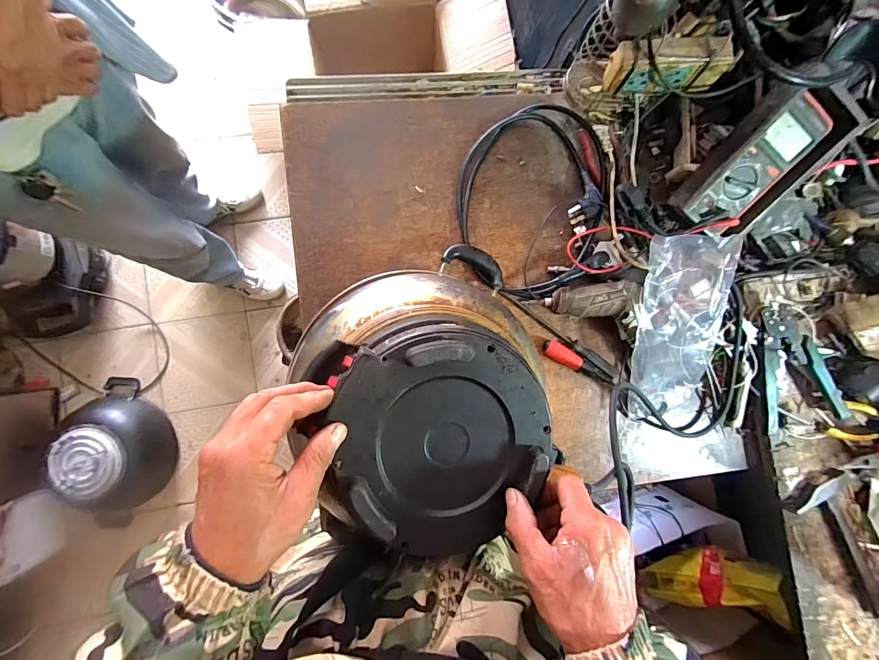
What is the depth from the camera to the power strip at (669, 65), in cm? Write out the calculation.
Opposite edges: (604, 68), (735, 60)
Physical size across the line of sight ≈ 16.0 cm
Size in pixels = √((735 − 604)² + (68 − 60)²) = 131 px
Focal length ≈ 390 px
Depth = focal length × physical size ÷ size in pixels = 390 × 16.0 ÷ 131 = 47.6 cm
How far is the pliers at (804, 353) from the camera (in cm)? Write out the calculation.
Opposite edges: (760, 315), (778, 427)
Physical size across the line of sight ≈ 16.3 cm
Size in pixels = √((778 − 760)² + (427 − 315)²) = 113 px
Depth = focal length × physical size ÷ size in pixels = 390 × 16.3 ÷ 113 = 56.3 cm
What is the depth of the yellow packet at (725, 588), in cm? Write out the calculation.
Opposite edges: (638, 572), (787, 605)
Physical size across the line of sight ≈ 42.4 cm
Size in pixels = √((787 − 638)² + (605 − 572)²) = 153 px
Depth = focal length × physical size ÷ size in pixels = 390 × 42.4 ÷ 153 = 108.1 cm
